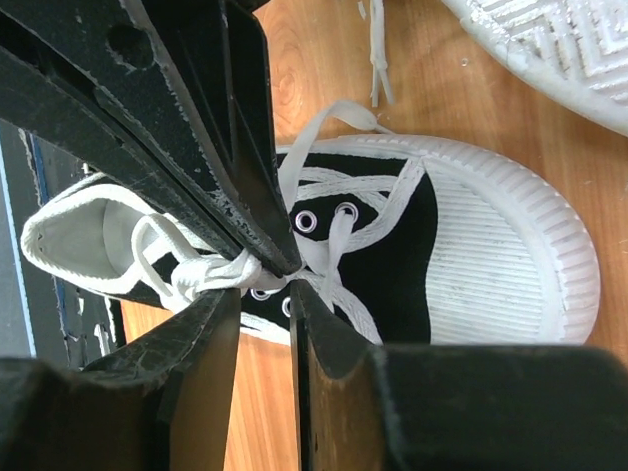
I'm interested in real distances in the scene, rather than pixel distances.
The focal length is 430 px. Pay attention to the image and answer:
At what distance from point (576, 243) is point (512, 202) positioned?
0.021 meters

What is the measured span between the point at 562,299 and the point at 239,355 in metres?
0.175

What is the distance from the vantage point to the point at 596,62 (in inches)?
4.85

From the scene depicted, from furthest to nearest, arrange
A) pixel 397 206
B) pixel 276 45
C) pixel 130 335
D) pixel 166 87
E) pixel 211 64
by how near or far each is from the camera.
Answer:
pixel 130 335, pixel 276 45, pixel 397 206, pixel 211 64, pixel 166 87

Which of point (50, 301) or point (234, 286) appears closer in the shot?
point (234, 286)

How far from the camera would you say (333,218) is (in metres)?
0.159

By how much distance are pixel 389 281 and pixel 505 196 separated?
0.047m

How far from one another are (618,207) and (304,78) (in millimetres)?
143

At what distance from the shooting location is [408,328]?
154 millimetres

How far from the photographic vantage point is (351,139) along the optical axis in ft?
0.565

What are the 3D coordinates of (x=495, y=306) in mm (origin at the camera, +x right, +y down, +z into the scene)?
(58, 23, 142)

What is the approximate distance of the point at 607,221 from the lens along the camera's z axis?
161 mm

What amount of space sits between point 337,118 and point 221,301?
12.0 centimetres

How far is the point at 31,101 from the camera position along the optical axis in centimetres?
8.4

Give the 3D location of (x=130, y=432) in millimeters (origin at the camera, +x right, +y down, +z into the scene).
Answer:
(-22, 24, 50)

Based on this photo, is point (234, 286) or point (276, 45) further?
point (276, 45)

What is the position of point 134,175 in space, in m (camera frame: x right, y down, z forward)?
(-0.044, -0.015, 0.101)

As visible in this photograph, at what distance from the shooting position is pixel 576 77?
0.127 meters

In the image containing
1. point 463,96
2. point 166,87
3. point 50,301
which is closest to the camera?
point 166,87

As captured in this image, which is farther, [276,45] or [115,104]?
[276,45]

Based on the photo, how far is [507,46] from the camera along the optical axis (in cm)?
13.1

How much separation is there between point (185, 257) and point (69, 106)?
6.3 cm

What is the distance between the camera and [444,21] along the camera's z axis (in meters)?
0.181
